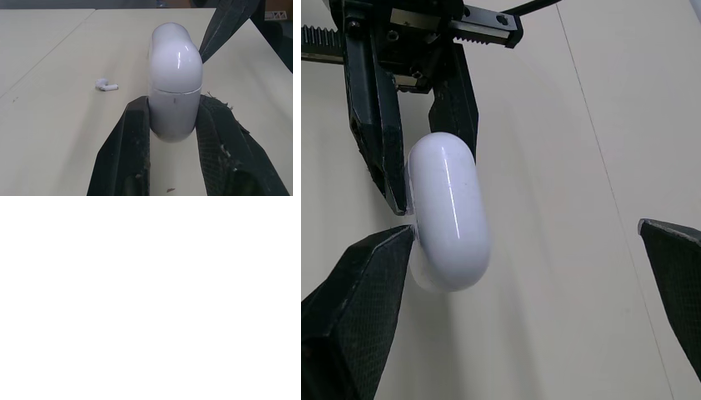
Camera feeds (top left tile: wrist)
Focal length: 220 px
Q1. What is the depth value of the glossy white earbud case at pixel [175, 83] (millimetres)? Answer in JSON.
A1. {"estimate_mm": 75}

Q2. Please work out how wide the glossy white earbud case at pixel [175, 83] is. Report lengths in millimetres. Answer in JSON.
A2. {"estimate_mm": 19}

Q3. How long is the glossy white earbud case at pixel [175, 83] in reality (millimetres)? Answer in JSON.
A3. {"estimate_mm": 49}

